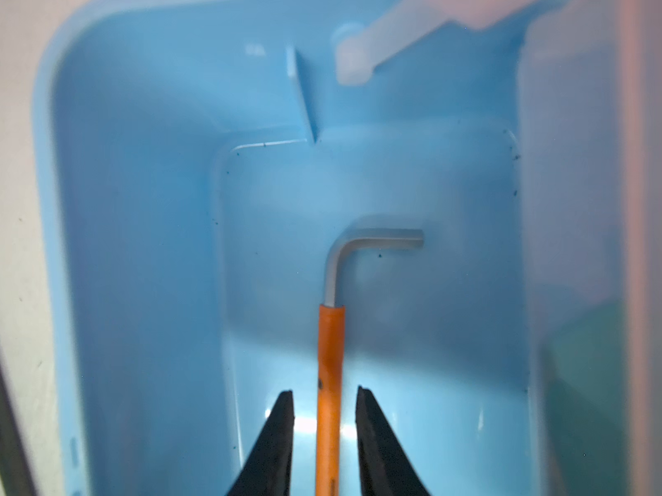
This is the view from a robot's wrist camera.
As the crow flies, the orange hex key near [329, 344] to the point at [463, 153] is ten centimetres.
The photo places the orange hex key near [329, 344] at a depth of eleven centimetres.
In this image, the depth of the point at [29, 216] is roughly thirteen centimetres.
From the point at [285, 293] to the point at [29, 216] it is thirteen centimetres.
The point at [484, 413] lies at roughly thirteen centimetres from the camera.
